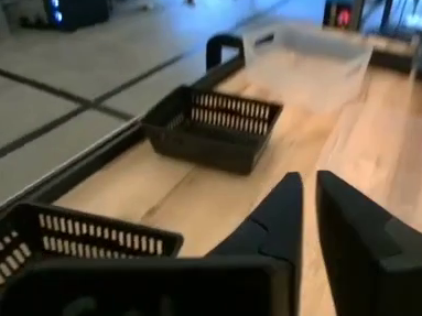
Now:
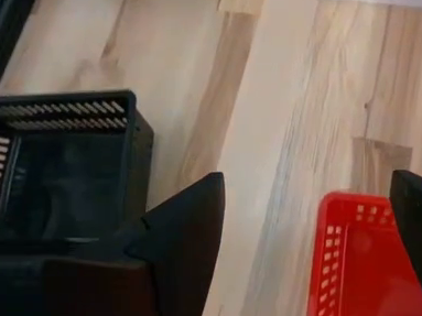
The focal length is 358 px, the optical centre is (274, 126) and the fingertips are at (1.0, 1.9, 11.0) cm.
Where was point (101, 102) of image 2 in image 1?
[149, 238]
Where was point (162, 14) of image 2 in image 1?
[204, 201]
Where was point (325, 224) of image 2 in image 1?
out of view
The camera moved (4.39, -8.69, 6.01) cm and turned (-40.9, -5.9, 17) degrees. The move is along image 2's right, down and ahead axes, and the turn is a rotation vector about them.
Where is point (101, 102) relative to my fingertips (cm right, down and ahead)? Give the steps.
Match in image 1: (149, 238)
Lens distortion: small
Corrected for the turn = (149, 238) rotated by (40.9, 5.9, -17) degrees = (187, 2)
Shift in y = 2 - 102 = -100 px
Pixels from centre = 2 - 126 = -124 px
Depth = (focal length * move down - pixels from centre * move ahead) / shift = (358 * (-8.69) - (-124) * 6.01) / (-100) = (-3111.02 - (-745.24)) / (-100) = -2365.78 / (-100) = 23.7 cm
Right of the camera = (x - centre x) * depth / focal length = (101 - 274) * 23.7 / 358 = -11.5 cm
Down from the camera = (y - centre y) * depth / focal length = (102 - 126) * 23.7 / 358 = -1.6 cm
Offset = (right, down, depth) - fingertips = (-11.5, -1.6, 23.7) - (1.0, 1.9, 11.0) = (-12.5, -3.5, 12.7) cm
Between the fingers? no
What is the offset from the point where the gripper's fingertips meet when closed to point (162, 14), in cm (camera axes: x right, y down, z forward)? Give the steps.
Match in image 1: (204, 201)
Lens distortion: small
Corrected for the turn = (204, 201) rotated by (40.9, 5.9, -17) degrees = (223, -54)
Shift in y = -54 - 14 = -68 px
Pixels from centre = -54 - 126 = -180 px
Depth = (focal length * move down - pixels from centre * move ahead) / shift = (358 * (-8.69) - (-180) * 6.01) / (-68) = (-3111.02 - (-1081.8)) / (-68) = -2029.22 / (-68) = 29.8 cm
Right of the camera = (x - centre x) * depth / focal length = (162 - 274) * 29.8 / 358 = -9.3 cm
Down from the camera = (y - centre y) * depth / focal length = (14 - 126) * 29.8 / 358 = -9.3 cm
Offset = (right, down, depth) - fingertips = (-9.3, -9.3, 29.8) - (1.0, 1.9, 11.0) = (-10.3, -11.2, 18.8) cm
Between the fingers? no
